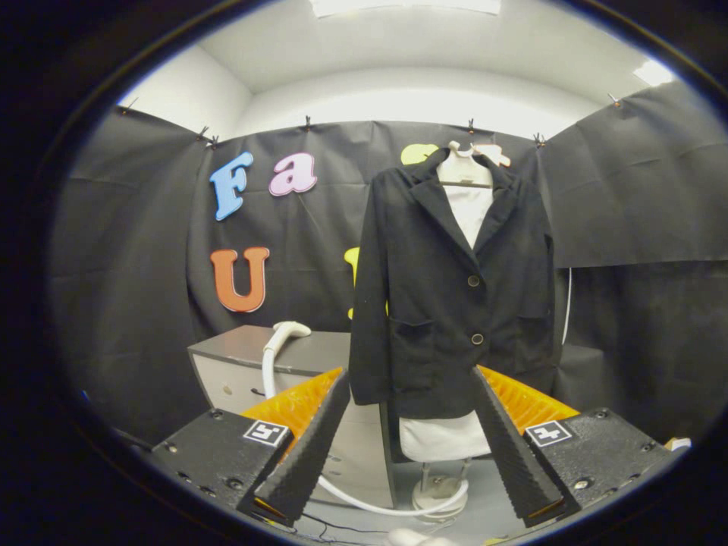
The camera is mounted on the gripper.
depth to the spot at pixel (545, 362) (cm): 36.7
the grey cabinet at (236, 347) depth estimate (cm): 54.1
nearer of the spot at pixel (341, 183) and the spot at pixel (465, 378): spot at pixel (465, 378)
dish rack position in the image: not visible
more remote of the black blazer at (453, 288) and the spot at pixel (532, 402): black blazer at (453, 288)
